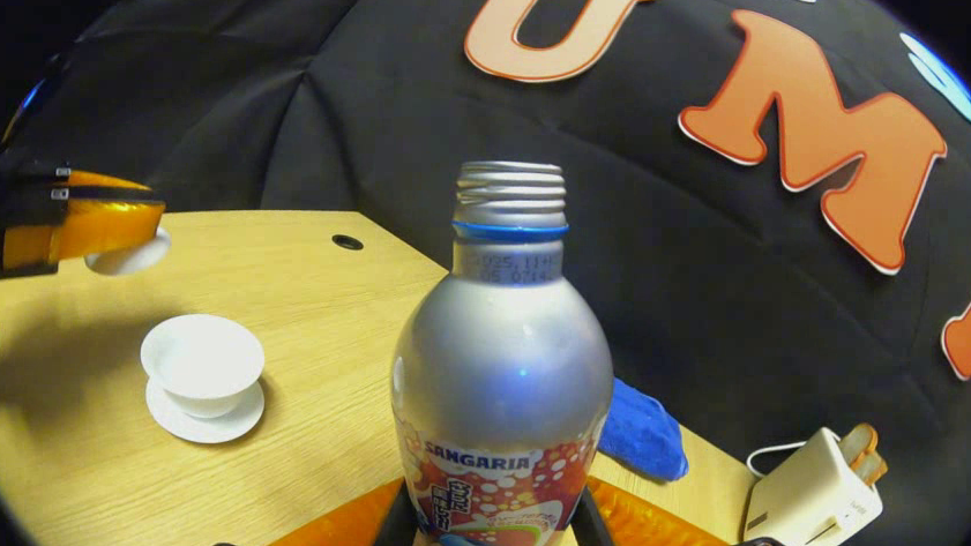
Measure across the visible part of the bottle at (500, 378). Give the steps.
Actual span ≈ 5.3 cm
Edge pixels: (391, 378), (612, 378)
Apparent span = 612 - 391 = 221 px
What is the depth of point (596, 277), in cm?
45.0
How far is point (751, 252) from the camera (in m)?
0.34
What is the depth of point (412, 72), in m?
0.46
